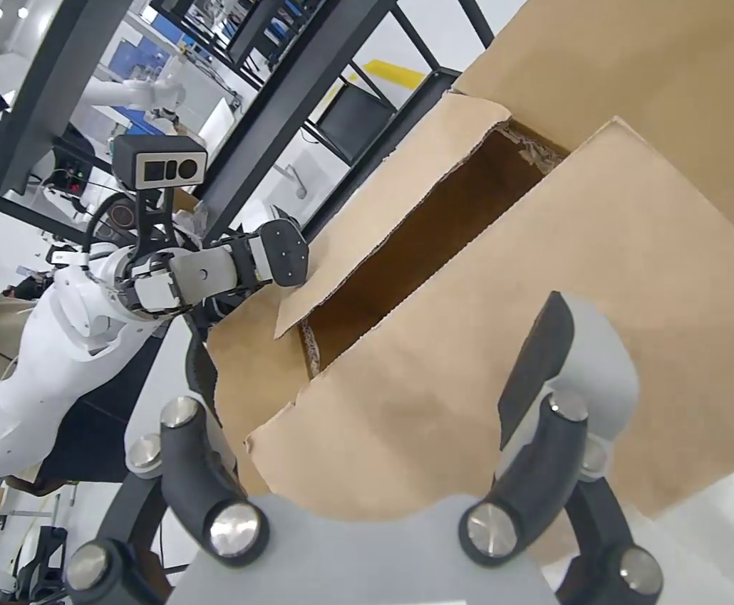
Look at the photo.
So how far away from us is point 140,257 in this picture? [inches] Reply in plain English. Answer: From the viewpoint of this photo, point 140,257 is 11.4 inches away.
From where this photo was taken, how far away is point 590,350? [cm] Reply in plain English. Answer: Point 590,350 lies at roughly 7.7 centimetres from the camera.
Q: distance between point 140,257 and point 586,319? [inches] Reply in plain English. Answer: A string stretched from point 140,257 to point 586,319 would measure 12.6 inches.
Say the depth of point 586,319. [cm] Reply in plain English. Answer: The camera sees point 586,319 at a depth of 8.3 centimetres.
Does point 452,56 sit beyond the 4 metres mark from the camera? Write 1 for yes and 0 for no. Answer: 0
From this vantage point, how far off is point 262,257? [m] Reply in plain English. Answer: The distance from the camera to point 262,257 is 0.302 metres.
